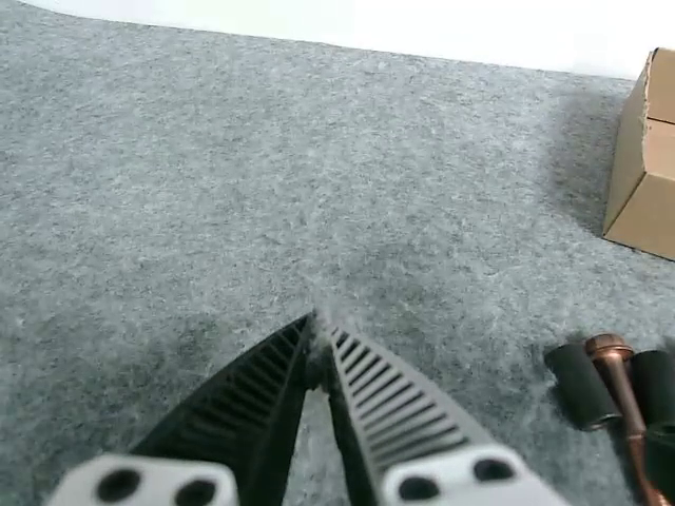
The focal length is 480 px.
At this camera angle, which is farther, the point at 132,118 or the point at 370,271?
the point at 132,118

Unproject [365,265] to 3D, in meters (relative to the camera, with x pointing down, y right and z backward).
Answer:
(0.007, 0.015, -0.261)

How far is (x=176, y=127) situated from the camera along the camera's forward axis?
0.341 metres

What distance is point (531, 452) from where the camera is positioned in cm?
19.8

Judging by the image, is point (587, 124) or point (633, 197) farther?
point (587, 124)

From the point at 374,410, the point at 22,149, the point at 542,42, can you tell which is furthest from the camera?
the point at 542,42

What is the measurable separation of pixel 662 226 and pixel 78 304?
30.8 cm

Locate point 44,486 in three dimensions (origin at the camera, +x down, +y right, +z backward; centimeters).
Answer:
(9.0, -11.3, -18.4)

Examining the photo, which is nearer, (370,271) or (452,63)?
(370,271)

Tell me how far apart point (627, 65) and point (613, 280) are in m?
0.241

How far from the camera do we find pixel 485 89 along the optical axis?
388 millimetres

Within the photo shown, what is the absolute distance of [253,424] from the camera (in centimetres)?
9.0

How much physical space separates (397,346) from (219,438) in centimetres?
15.2

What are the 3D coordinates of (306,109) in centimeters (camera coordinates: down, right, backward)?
(-10.9, -2.4, -36.1)

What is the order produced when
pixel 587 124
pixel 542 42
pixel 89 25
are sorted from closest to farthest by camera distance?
pixel 587 124
pixel 542 42
pixel 89 25

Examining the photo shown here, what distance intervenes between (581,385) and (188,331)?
180 mm

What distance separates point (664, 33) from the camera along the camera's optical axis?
1.235ft

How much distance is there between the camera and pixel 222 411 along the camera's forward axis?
9.3cm

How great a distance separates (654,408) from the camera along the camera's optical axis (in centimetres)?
20.0

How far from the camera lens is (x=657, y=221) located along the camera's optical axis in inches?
10.10

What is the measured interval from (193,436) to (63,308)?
0.188 meters

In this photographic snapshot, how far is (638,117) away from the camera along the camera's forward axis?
0.290 meters

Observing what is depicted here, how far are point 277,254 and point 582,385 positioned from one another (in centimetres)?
16.1
